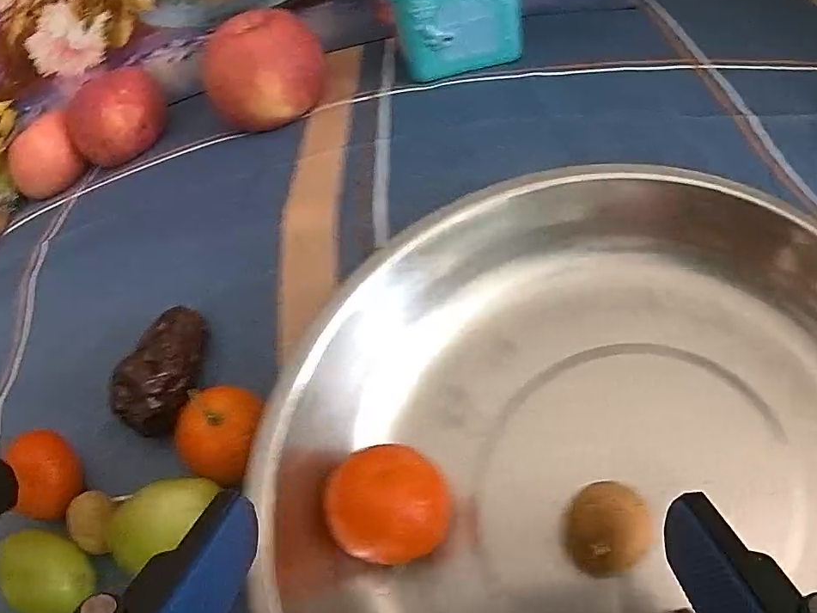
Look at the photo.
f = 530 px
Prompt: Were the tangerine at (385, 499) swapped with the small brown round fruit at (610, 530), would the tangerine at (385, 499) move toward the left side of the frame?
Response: no

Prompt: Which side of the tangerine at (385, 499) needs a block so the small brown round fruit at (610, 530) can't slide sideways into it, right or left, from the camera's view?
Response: right

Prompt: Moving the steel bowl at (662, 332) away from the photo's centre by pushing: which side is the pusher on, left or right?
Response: left

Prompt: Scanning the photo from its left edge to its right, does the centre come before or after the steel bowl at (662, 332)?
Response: before

